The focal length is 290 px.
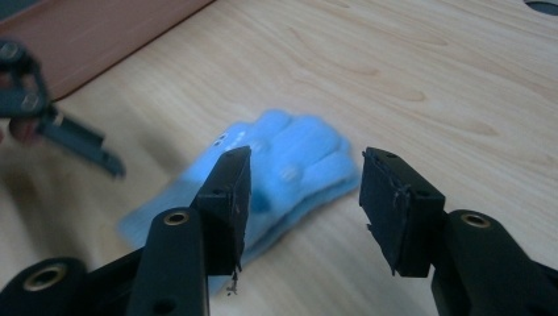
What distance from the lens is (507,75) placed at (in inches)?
8.30

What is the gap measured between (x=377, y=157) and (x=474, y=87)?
16.8cm

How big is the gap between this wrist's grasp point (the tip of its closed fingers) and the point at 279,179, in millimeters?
64

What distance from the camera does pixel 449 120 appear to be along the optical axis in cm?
19.7

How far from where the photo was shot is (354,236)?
0.541 feet

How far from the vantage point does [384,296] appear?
147 millimetres

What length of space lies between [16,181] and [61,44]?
0.375ft

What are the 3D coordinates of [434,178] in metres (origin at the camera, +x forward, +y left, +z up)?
(0.177, -0.097, -0.013)

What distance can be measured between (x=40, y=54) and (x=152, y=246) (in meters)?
0.254

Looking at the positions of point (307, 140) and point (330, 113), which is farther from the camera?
point (330, 113)

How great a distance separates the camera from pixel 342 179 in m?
0.175

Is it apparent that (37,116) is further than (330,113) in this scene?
No

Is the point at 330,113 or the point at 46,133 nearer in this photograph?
the point at 46,133

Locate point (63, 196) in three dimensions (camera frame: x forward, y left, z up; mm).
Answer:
(205, 155, -28)

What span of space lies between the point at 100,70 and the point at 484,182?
0.324 m

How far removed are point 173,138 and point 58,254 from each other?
10.5cm

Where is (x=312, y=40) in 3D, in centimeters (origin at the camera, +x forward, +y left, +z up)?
(25.9, -3.1, 10.7)

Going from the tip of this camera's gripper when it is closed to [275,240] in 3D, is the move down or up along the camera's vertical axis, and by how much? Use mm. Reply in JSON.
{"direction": "down", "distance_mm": 42}

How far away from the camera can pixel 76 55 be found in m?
0.247

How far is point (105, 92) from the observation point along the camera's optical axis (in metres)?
0.258

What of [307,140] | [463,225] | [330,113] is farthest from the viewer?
[330,113]

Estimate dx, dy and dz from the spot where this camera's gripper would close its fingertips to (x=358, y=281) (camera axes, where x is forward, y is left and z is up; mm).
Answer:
(40, -34, -60)

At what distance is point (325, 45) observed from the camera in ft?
0.832

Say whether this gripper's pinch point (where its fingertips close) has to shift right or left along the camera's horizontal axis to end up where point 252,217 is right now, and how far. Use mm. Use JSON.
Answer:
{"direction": "left", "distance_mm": 24}

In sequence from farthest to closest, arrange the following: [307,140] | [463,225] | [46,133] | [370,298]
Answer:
1. [307,140]
2. [370,298]
3. [46,133]
4. [463,225]

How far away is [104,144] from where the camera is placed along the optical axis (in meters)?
0.226

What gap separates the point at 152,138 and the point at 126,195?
0.157ft
